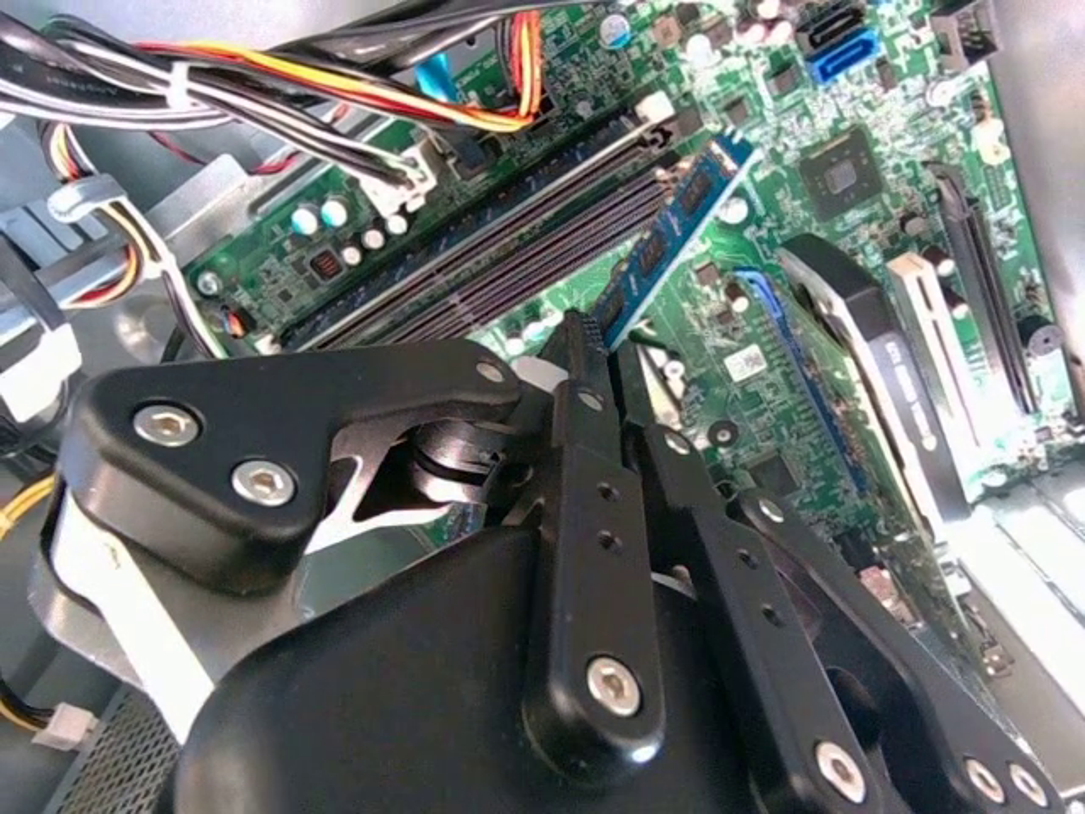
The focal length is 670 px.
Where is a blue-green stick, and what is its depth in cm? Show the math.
Location: (677, 239)
Edge pixels: (600, 328), (742, 136)
Apparent size = sqrt((742 - 600)**2 + (328 - 136)**2) = 239 px
Physical size ~ 5.4 cm
Depth = focal length * physical size / apparent size = 670 * 5.4 / 239 = 15.1 cm
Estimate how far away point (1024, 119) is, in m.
0.20
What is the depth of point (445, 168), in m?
0.20
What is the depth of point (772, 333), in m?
0.24
